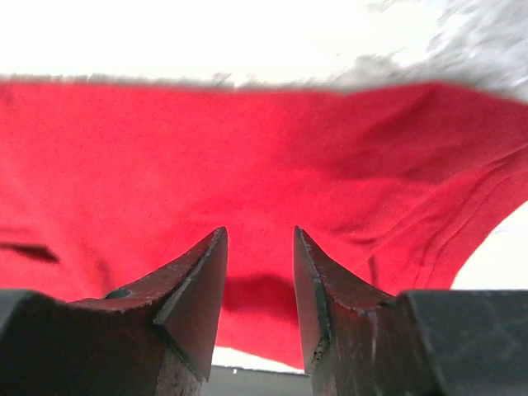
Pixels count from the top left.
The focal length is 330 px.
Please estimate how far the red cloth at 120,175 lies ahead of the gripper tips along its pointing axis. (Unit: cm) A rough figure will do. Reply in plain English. The forward offset of the red cloth at 120,175 from the gripper's fingertips along the gripper's pointing direction is 5 cm.
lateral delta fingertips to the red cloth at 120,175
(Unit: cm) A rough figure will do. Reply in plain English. The side offset from the fingertips to the red cloth at 120,175 works out to 8 cm left.
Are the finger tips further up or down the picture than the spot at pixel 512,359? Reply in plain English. The finger tips are further up in the picture.
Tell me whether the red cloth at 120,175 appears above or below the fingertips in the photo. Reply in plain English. The red cloth at 120,175 appears above the fingertips in the photo.
